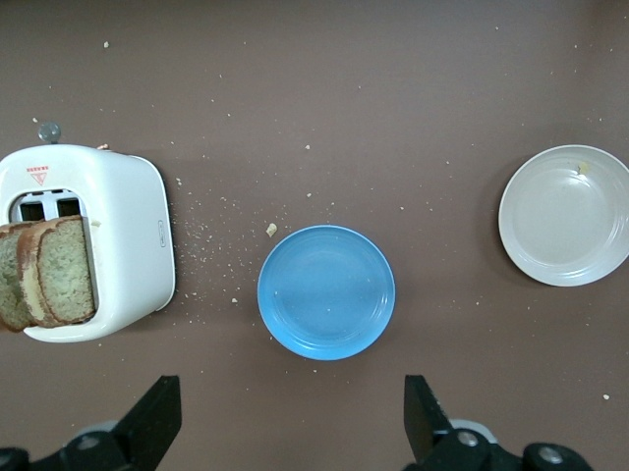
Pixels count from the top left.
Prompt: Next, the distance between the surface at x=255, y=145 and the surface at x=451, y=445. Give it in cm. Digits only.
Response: 51.0

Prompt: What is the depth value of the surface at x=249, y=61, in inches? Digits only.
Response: 21.5

